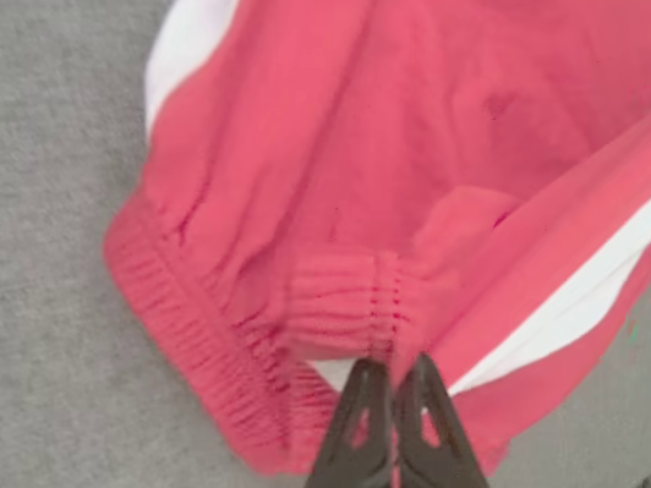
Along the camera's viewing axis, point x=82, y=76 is 16.0 cm out.
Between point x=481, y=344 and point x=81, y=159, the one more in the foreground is point x=481, y=344.
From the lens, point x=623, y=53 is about 26.5 cm away.
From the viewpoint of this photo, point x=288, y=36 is 16.7 cm away.
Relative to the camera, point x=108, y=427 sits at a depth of 16.2 cm.
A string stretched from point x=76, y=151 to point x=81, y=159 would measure 0.2 cm.
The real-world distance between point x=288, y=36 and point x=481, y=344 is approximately 9.8 cm.
